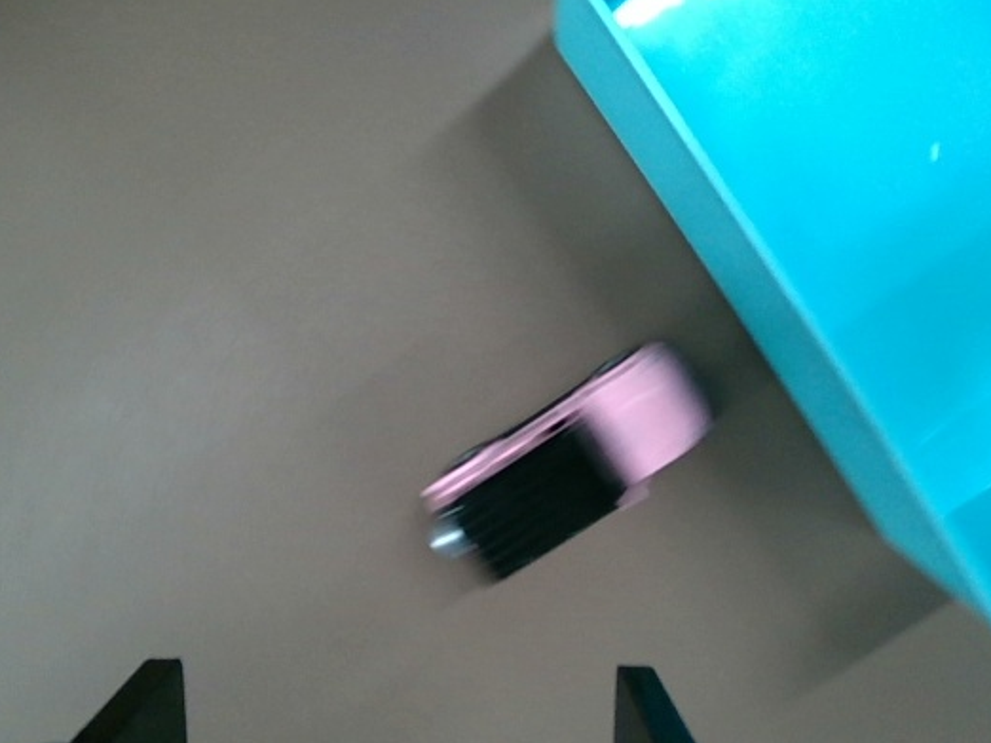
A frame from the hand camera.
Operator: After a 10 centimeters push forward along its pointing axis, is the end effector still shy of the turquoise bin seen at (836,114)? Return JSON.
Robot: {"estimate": true}
